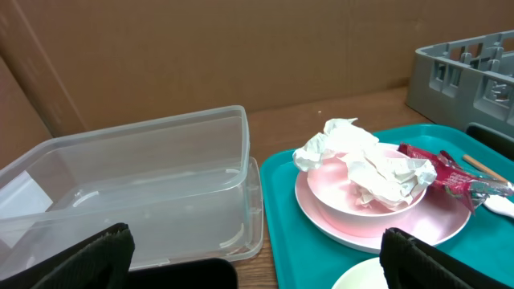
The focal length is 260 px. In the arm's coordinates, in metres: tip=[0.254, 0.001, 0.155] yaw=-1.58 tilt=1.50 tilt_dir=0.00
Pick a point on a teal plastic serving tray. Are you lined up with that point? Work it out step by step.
Teal plastic serving tray: at (313, 259)
Where the gripper would land if lowered straight down: below the picture
Offset right in the picture ≈ 0.032 m
Offset up in the picture ≈ 0.102 m
Picture right, in the arm's axes = (cos(yaw), sin(yaw)) = (cos(-1.58), sin(-1.58)) = (-0.009, -1.000)
Picture up, in the arm's axes = (-sin(yaw), cos(yaw)) = (1.000, -0.009)
Move = offset right × picture right + offset up × picture up = 0.032 × (-0.009, -1.000) + 0.102 × (1.000, -0.009) = (0.102, -0.033) m
Target = tip + move = (0.254, 0.001) + (0.102, -0.033) = (0.356, -0.032) m
Length of the move = √(0.102² + (-0.033)²) = 0.107 m
Lined up (within 0.02 m)? 0.107 ≥ 0.02, so no
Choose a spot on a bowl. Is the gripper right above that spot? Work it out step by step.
Bowl: at (359, 221)
Where the gripper would land if lowered straight down: below the picture
Offset right in the picture ≈ 0.077 m
Offset up in the picture ≈ 0.108 m
Picture right, in the arm's axes = (cos(yaw), sin(yaw)) = (cos(-1.58), sin(-1.58)) = (-0.009, -1.000)
Picture up, in the arm's axes = (-sin(yaw), cos(yaw)) = (1.000, -0.009)
Move = offset right × picture right + offset up × picture up = 0.077 × (-0.009, -1.000) + 0.108 × (1.000, -0.009) = (0.107, -0.078) m
Target = tip + move = (0.254, 0.001) + (0.107, -0.078) = (0.361, -0.077) m
Length of the move = √(0.107² + (-0.078)²) = 0.132 m
Lined up (within 0.02 m)? 0.132 ≥ 0.02, so no
